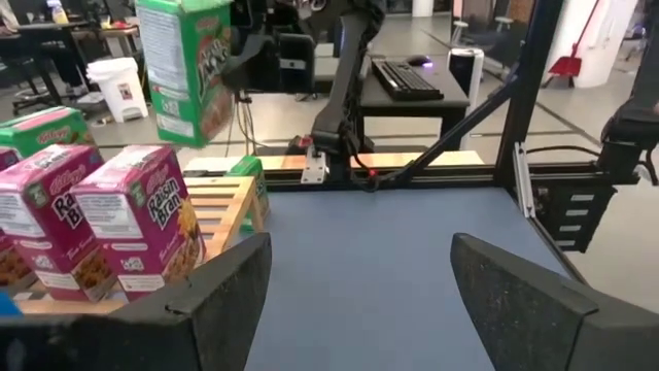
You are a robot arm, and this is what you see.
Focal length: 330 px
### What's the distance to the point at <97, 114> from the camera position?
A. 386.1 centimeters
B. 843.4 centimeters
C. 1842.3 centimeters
A

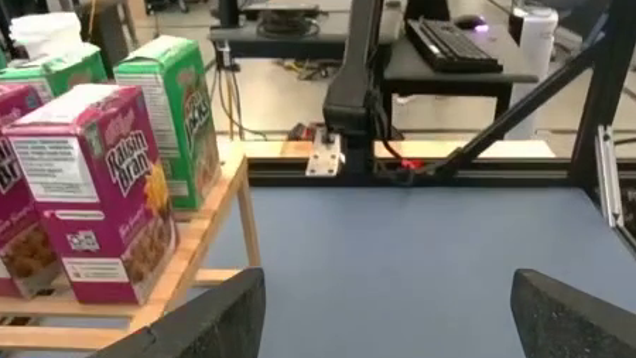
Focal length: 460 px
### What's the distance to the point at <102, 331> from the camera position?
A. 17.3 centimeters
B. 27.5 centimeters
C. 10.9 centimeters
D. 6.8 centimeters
B

